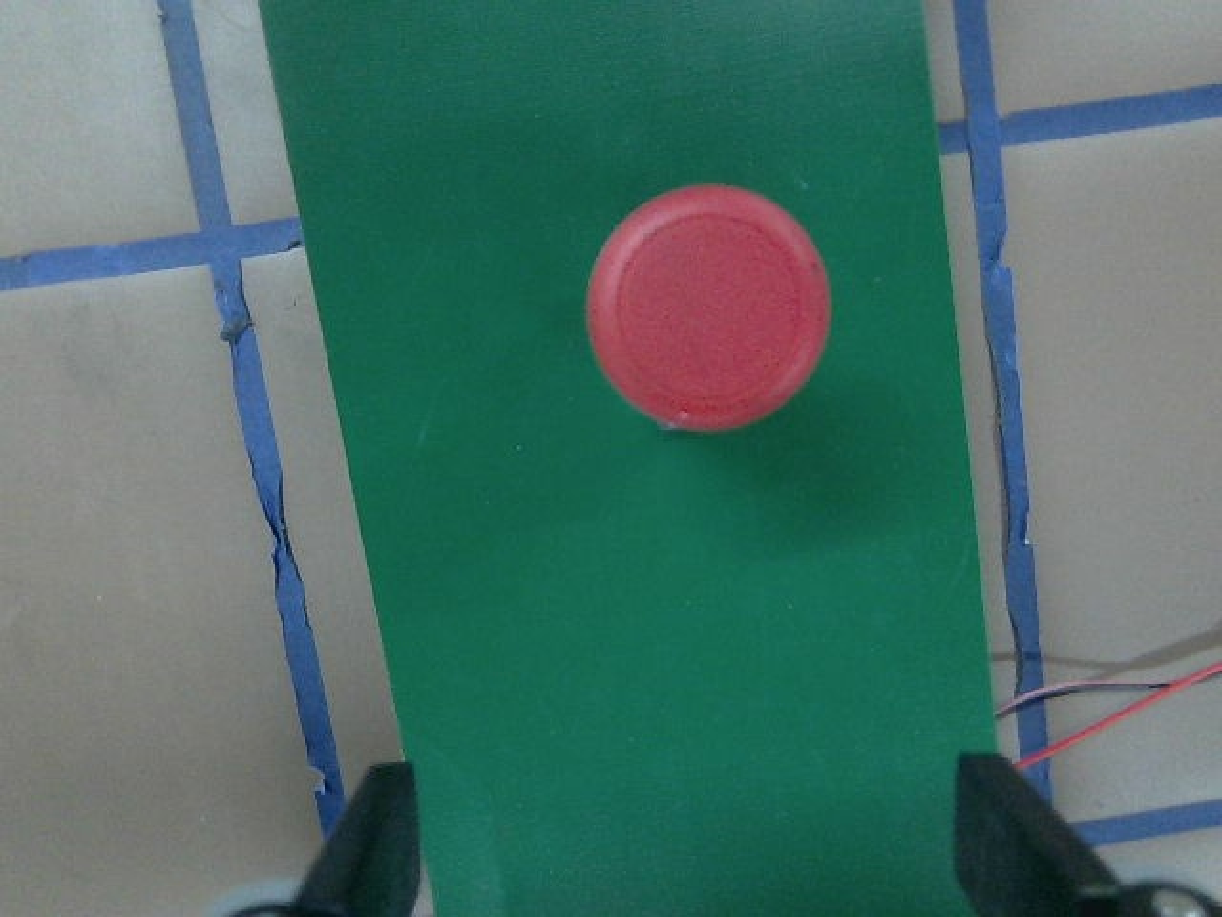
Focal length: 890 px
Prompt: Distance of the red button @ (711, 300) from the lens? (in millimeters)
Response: The red button @ (711, 300) sits about 173 millimeters away.

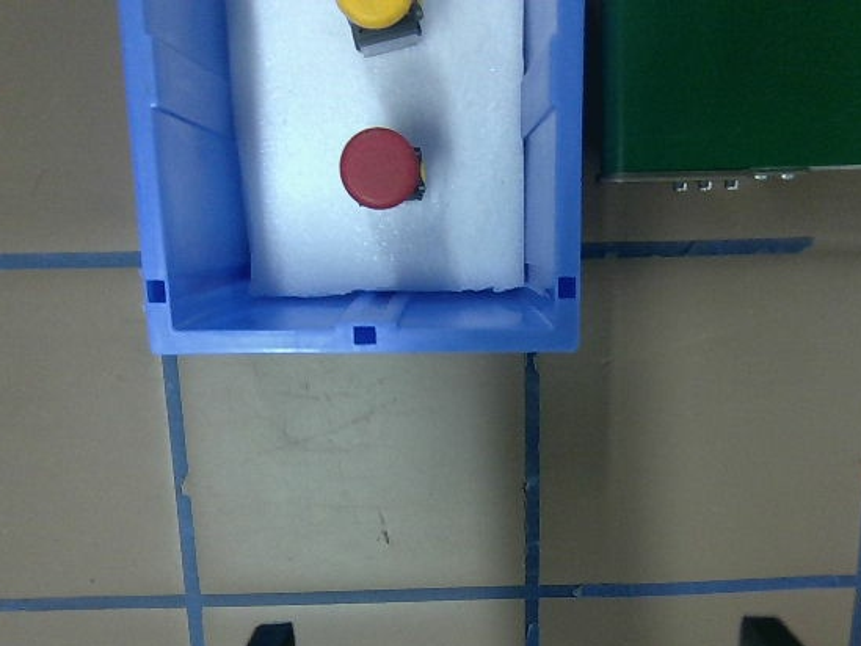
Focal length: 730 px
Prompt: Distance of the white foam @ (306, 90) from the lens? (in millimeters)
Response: The white foam @ (306, 90) sits about 417 millimeters away.

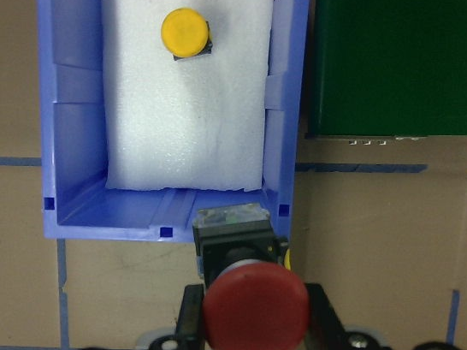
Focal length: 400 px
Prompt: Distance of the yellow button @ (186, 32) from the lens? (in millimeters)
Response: The yellow button @ (186, 32) sits about 324 millimeters away.

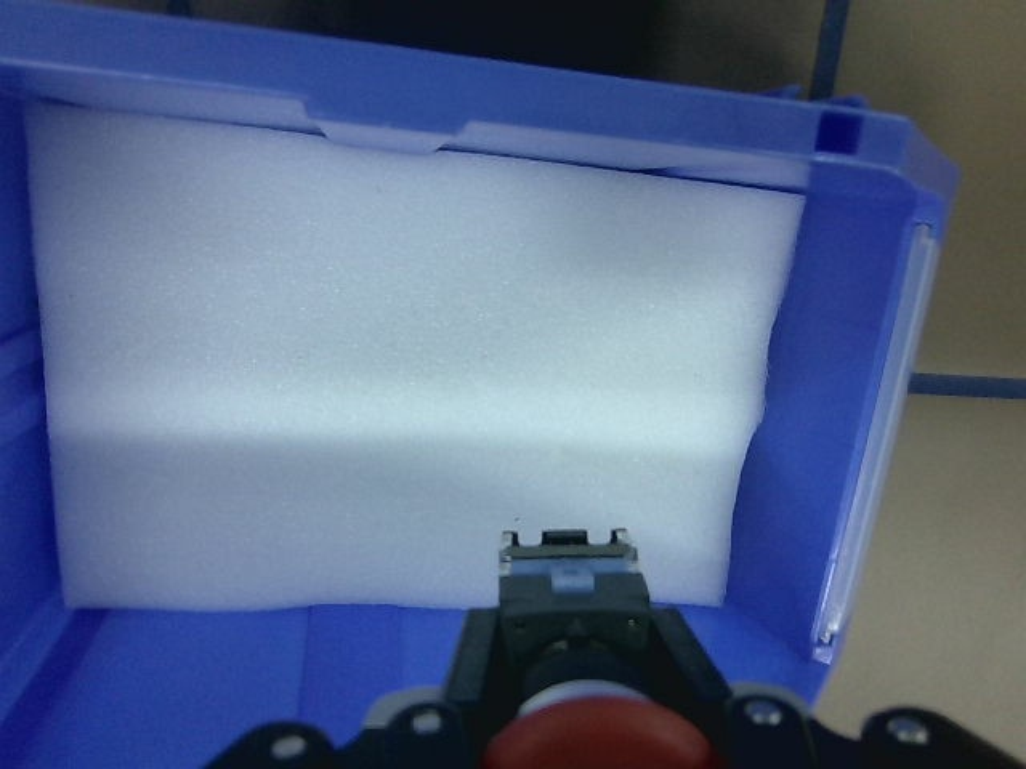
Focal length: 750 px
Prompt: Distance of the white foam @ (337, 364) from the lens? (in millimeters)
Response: The white foam @ (337, 364) sits about 264 millimeters away.

